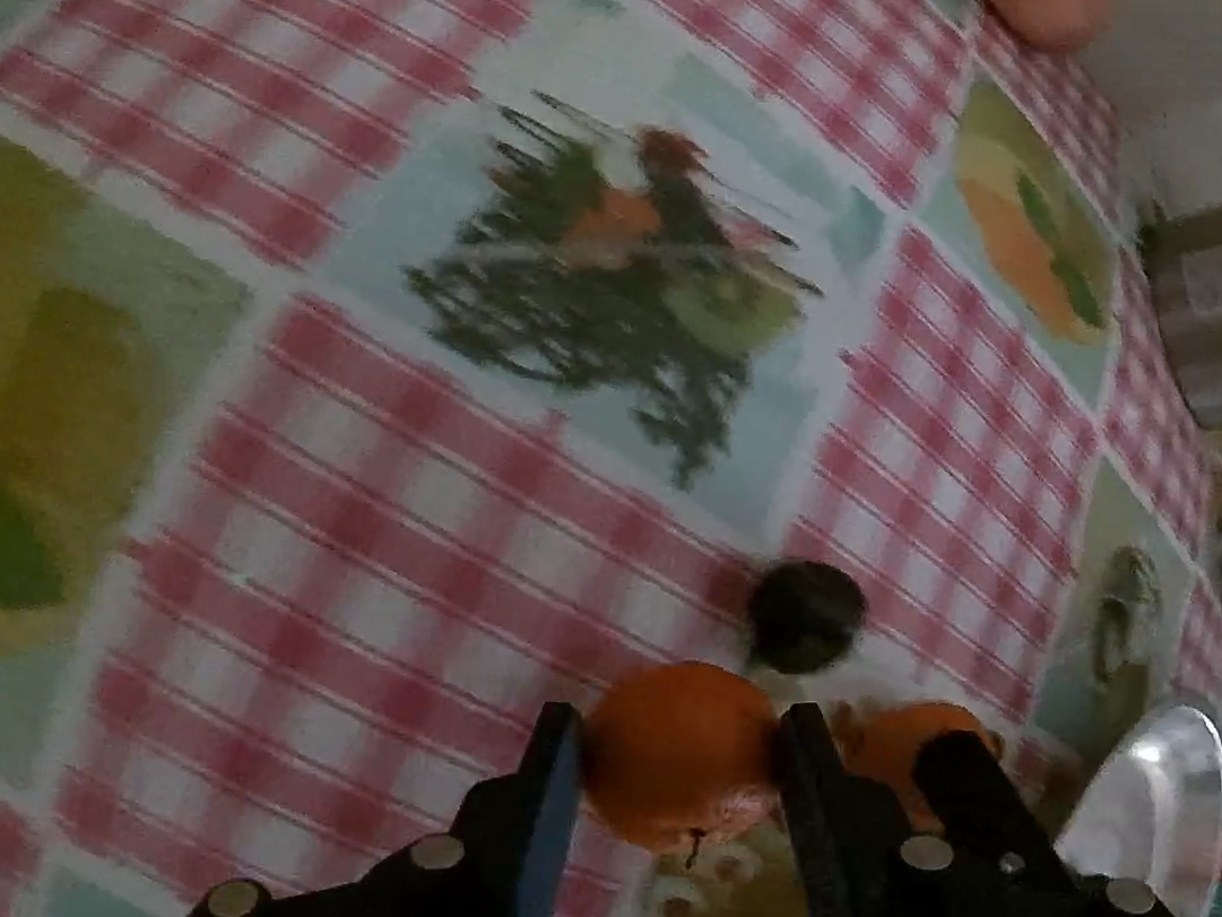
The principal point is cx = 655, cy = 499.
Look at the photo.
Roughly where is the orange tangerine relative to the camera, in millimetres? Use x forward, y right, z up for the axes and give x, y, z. [110, 1, -37]
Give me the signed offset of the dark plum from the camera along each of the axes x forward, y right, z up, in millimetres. [147, 28, -16]
